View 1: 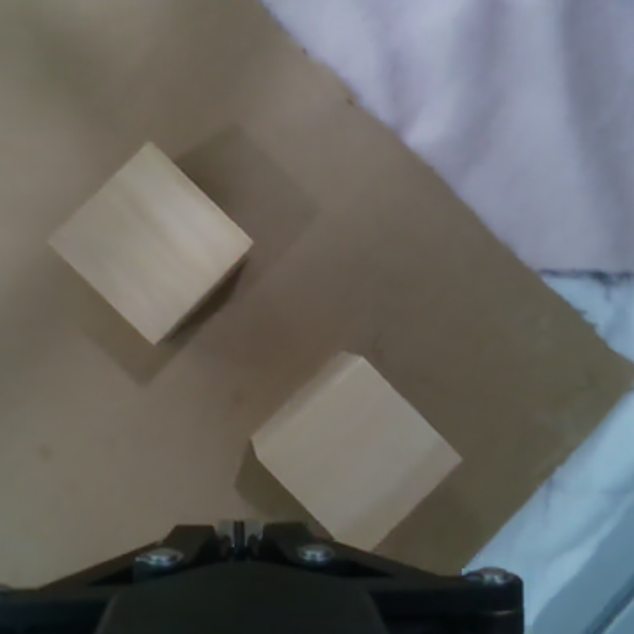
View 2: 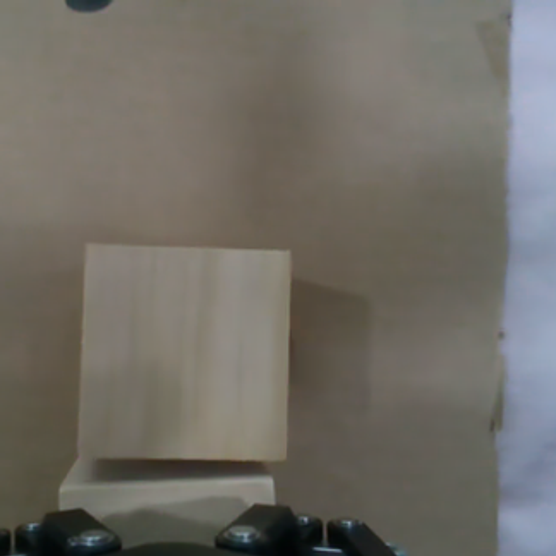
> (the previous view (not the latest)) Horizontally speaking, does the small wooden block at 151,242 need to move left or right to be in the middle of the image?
Right
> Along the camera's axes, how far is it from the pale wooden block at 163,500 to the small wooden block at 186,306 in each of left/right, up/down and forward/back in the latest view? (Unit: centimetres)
0.5 cm to the right / 4.5 cm up / 3.5 cm forward
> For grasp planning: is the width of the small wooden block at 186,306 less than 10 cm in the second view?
Yep
